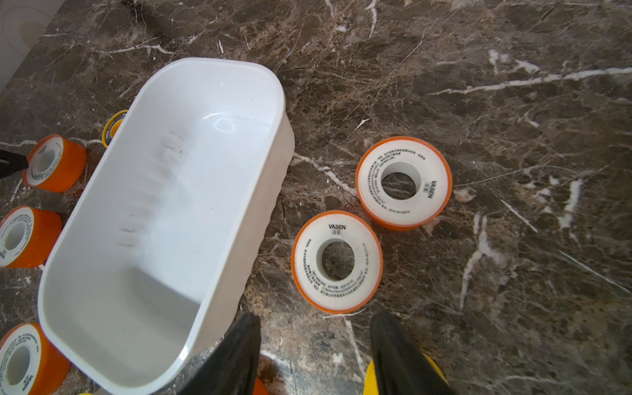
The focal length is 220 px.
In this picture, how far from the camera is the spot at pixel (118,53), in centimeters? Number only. 37.0
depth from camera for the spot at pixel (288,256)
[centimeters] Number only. 20.6
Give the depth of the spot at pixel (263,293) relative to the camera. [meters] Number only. 0.202
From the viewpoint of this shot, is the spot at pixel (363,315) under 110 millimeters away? no
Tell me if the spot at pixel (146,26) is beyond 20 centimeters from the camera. yes
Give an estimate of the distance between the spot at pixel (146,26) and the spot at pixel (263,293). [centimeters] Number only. 45.7
